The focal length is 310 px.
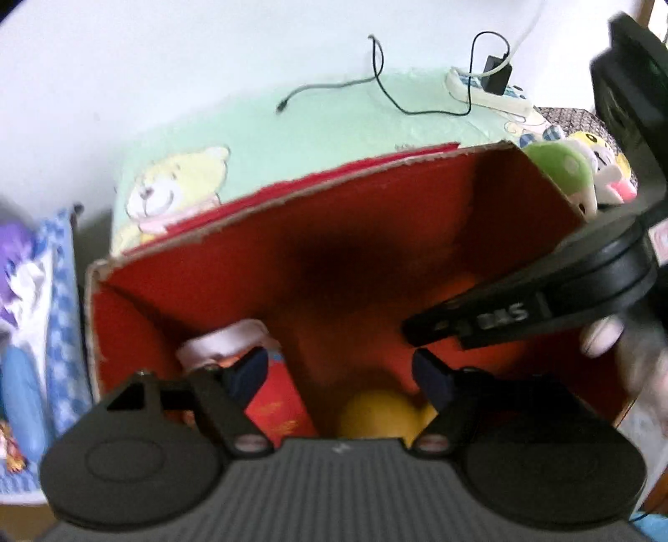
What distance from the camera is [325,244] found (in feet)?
0.67

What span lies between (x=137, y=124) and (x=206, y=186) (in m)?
0.23

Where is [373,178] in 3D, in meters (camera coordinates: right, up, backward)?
(0.017, 0.057, -0.172)

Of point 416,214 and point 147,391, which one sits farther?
point 416,214

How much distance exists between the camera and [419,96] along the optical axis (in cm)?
47.9

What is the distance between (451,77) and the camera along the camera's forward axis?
0.47 m

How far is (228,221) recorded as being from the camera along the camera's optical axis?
0.15m

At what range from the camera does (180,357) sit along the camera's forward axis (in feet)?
0.65

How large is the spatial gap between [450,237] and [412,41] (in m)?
0.48

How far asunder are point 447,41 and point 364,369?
2.182ft

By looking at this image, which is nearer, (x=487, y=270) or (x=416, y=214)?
(x=416, y=214)

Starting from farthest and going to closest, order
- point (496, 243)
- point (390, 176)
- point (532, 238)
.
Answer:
1. point (496, 243)
2. point (532, 238)
3. point (390, 176)

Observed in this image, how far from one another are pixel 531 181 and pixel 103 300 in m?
0.28

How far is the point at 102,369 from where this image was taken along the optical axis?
0.11 m

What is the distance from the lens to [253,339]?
212 millimetres

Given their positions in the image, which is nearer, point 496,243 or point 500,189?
point 500,189

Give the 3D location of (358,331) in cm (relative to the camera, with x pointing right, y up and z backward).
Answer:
(1.1, -4.2, -24.0)

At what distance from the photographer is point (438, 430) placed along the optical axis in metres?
0.07

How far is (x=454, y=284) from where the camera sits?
275mm

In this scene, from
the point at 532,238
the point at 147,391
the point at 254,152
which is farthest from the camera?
the point at 254,152

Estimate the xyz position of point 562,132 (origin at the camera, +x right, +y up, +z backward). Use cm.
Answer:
(28.2, 18.8, -29.6)

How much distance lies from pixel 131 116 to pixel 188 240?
0.43 metres

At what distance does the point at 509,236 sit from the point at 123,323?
0.921 ft
